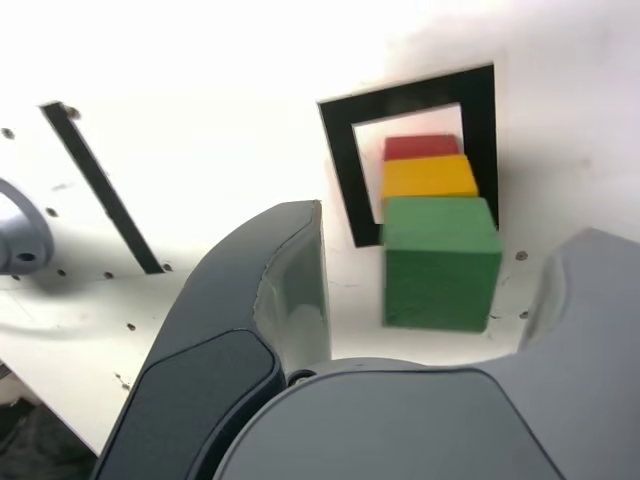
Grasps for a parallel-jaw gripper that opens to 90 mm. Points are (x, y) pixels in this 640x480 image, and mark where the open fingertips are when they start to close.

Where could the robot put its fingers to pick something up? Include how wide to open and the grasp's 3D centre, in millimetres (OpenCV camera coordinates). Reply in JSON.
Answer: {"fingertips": [[357, 251], [513, 244]], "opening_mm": 62, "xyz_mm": [47, 3, 160]}

